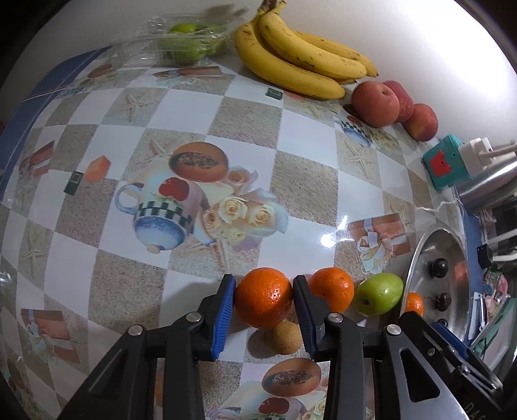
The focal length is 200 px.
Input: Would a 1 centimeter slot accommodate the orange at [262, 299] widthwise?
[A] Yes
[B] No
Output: B
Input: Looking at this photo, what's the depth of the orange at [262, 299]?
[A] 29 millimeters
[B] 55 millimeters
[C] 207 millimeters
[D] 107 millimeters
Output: D
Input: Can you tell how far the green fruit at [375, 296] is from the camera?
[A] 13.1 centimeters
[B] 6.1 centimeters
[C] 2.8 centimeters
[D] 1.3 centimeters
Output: A
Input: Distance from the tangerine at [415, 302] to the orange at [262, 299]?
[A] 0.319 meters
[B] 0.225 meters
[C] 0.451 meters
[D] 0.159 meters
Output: D
